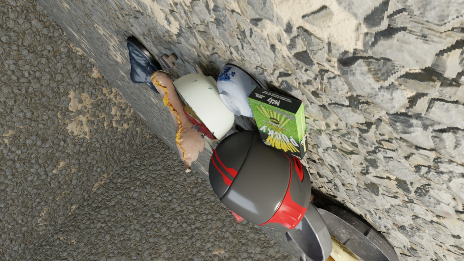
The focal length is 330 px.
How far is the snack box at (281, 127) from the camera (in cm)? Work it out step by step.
Edges: (255, 87), (302, 158)
Physical span ≈ 14.2 cm
Span in the image = √((302 − 255)² + (158 − 87)²) = 85 px
Distance = focal length × physical span / span in the image = 330 × 14.2 / 85 = 55.1 cm
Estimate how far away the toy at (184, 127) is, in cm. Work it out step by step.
Edges: (154, 72), (191, 170)
Physical span ≈ 28.4 cm
Span in the image = √((191 − 154)² + (170 − 72)²) = 105 px
Distance = focal length × physical span / span in the image = 330 × 28.4 / 105 = 89.3 cm
